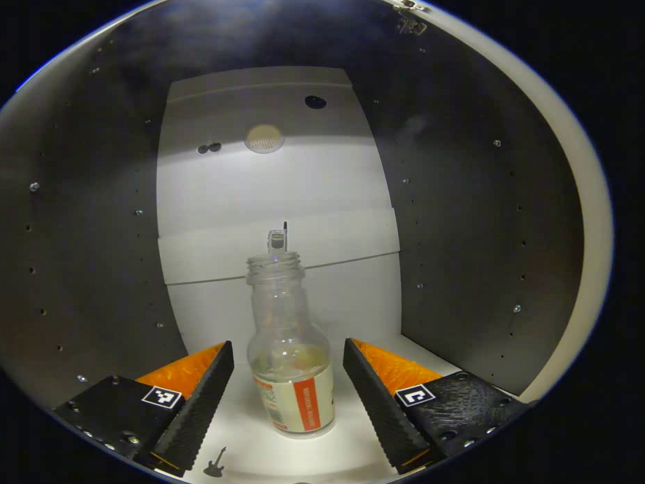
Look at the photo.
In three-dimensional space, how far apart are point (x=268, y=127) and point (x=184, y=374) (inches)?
Around 14.1 inches, point to point.
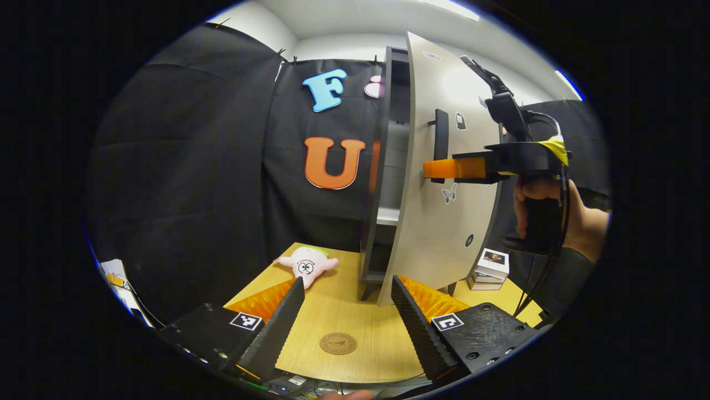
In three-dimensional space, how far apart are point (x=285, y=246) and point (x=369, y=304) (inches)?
Around 25.8 inches, point to point.
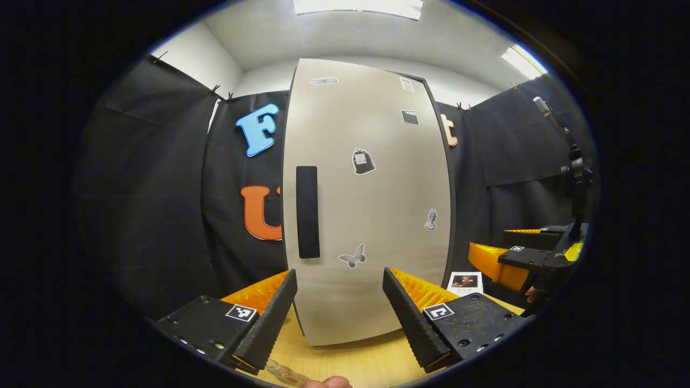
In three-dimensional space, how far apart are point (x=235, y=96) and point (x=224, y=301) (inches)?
Around 51.3 inches, point to point.
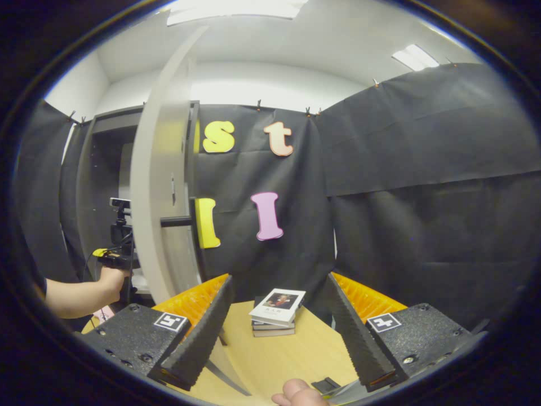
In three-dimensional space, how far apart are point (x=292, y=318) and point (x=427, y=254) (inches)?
Around 24.7 inches, point to point.
